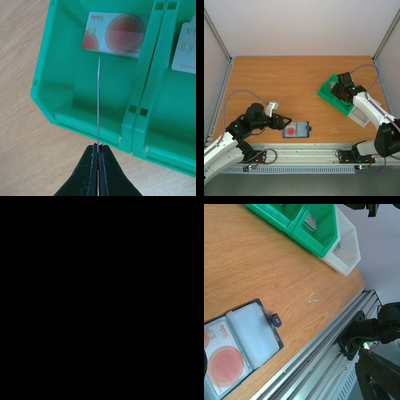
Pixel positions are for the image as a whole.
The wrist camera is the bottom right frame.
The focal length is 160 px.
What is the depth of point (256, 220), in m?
0.36
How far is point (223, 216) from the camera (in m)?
0.31
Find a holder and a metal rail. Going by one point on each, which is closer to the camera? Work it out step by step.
Holder: pixel (254, 334), depth ≈ 26.2 cm
Metal rail: pixel (329, 347), depth ≈ 39.3 cm
Compare the depths: 26.2 < 39.3
Answer: holder
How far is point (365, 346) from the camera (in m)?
0.48
